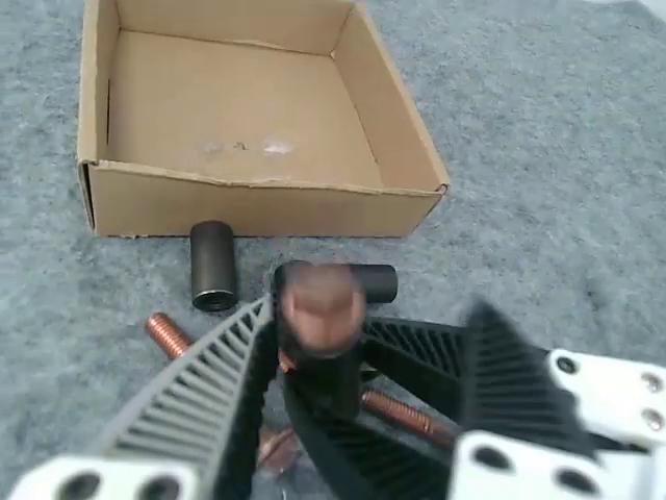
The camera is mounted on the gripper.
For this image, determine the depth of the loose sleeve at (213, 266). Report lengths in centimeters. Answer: 19.9 cm.
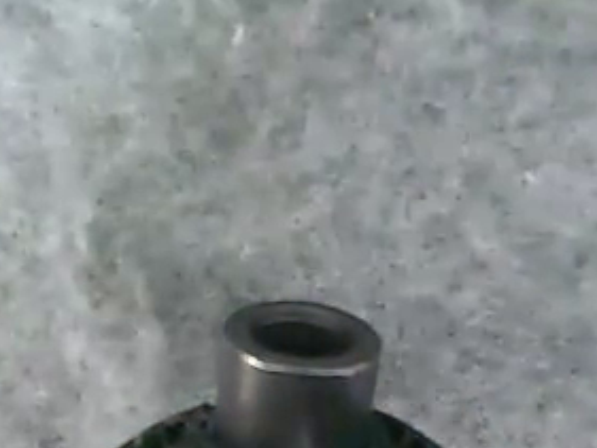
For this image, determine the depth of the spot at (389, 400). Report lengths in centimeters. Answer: 13.6 cm.
